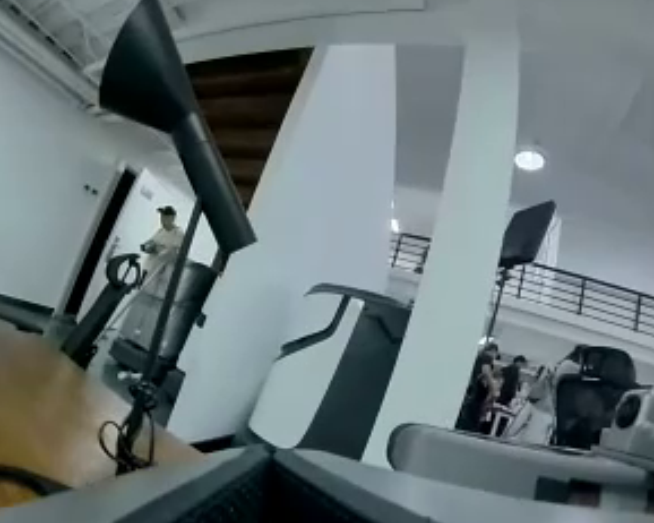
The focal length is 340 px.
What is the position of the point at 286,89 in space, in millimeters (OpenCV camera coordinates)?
(-260, -1231, 2306)

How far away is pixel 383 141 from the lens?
321.1cm

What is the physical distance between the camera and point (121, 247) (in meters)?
3.71

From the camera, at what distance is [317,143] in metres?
1.91

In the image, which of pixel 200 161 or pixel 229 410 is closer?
pixel 200 161

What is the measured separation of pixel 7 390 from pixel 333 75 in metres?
2.11

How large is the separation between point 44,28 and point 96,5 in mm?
818

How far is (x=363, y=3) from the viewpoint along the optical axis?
1528 millimetres

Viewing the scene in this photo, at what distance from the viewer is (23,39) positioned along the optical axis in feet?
6.21

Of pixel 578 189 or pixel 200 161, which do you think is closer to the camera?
pixel 200 161

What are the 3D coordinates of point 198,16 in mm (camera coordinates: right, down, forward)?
(-841, -1758, 2040)

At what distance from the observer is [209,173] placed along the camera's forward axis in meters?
0.35

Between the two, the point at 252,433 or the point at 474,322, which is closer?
the point at 474,322

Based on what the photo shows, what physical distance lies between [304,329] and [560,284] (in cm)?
683.7

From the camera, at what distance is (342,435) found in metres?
1.32

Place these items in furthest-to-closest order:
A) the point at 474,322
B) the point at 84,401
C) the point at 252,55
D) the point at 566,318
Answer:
the point at 566,318, the point at 252,55, the point at 474,322, the point at 84,401

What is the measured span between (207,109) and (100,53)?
1.20 metres

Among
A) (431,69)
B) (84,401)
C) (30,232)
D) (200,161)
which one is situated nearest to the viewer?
(200,161)

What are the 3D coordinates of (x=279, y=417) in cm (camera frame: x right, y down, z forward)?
(-20.0, 70.8, 144.2)

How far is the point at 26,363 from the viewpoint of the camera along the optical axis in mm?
639

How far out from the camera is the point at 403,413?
921 millimetres

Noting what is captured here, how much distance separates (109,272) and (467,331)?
51.31 inches

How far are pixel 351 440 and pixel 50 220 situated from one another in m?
3.49
